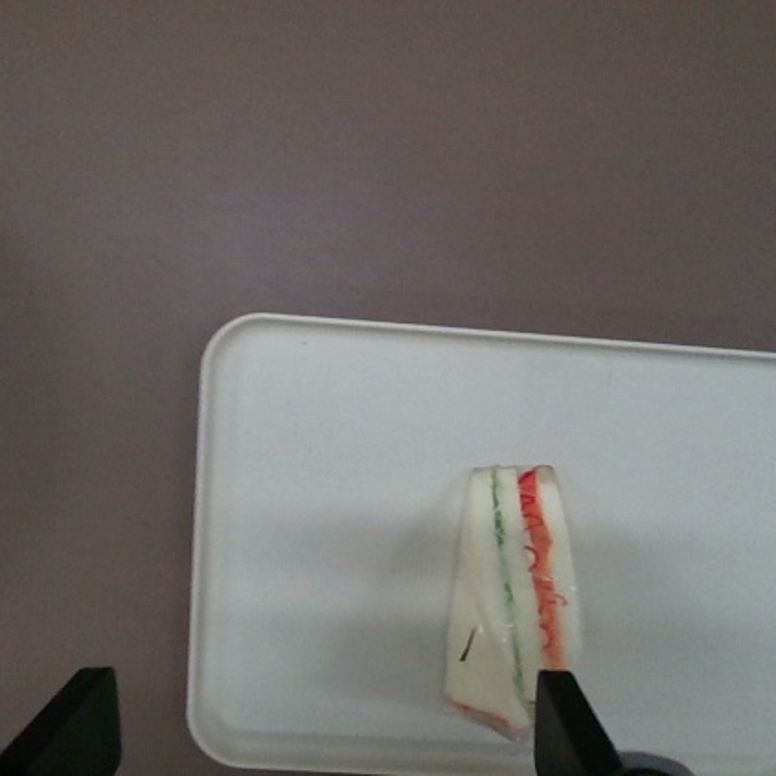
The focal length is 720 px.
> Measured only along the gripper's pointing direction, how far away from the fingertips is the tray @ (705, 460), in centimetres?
25.7 cm or so.
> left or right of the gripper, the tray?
Confirmed: right.
